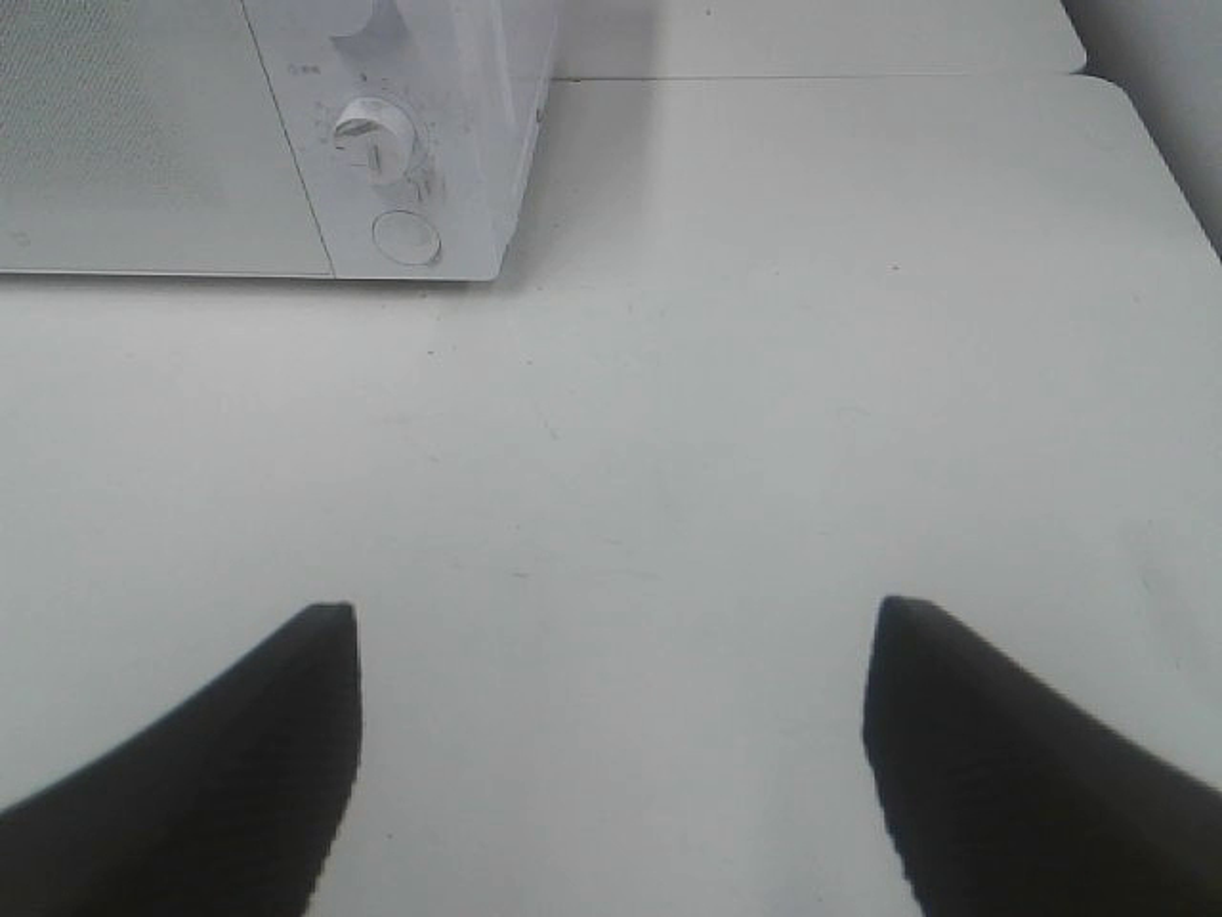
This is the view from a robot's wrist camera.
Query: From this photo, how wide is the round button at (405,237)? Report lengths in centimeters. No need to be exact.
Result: 4 centimeters
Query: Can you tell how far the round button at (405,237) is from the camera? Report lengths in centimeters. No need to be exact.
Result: 51 centimeters
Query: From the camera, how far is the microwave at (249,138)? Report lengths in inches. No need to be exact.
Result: 19 inches
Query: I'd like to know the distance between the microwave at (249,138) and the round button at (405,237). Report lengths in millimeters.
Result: 88 millimeters
